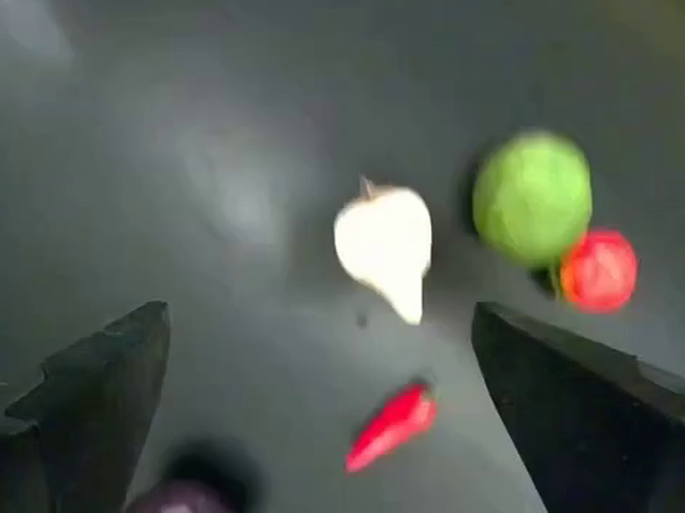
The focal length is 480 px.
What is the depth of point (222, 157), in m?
0.252
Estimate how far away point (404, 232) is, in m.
0.200
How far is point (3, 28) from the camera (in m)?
0.274
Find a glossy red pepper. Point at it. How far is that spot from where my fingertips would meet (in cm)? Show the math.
Where the fingertips would meet: pixel (333, 326), depth ≈ 10.9 cm
Glossy red pepper: pixel (405, 418), depth ≈ 22.8 cm
Forward = object depth − fingertip depth = 22.8 − 10.9 = 11.9 cm
Right of the fingertips ≈ 4.6 cm
Down from the fingertips ≈ 6.5 cm
Total distance = √(forward² + right² + down²) = √(11.9² + 4.6² + 6.5²) = 14.3 cm
